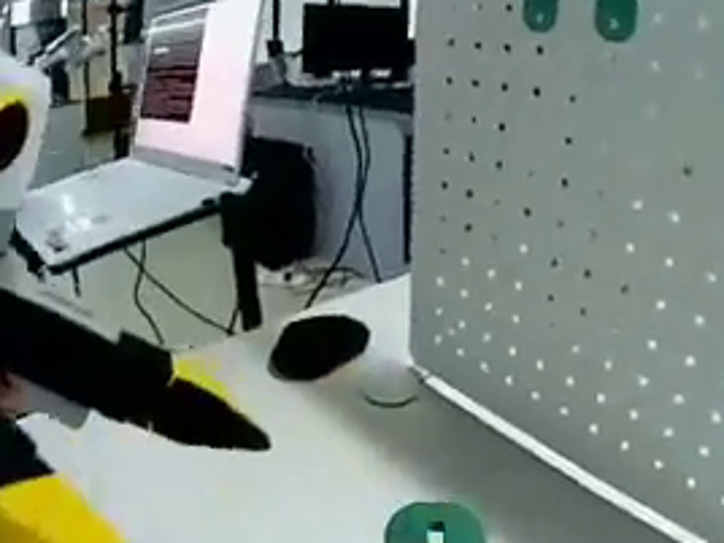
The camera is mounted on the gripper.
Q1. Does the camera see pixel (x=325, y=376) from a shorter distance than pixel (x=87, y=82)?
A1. yep

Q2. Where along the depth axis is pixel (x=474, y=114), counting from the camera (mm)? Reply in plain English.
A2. As far as I can tell, pixel (x=474, y=114) is 369 mm from the camera.

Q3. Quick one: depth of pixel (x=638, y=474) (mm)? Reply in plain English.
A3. Relative to the camera, pixel (x=638, y=474) sits at a depth of 322 mm.

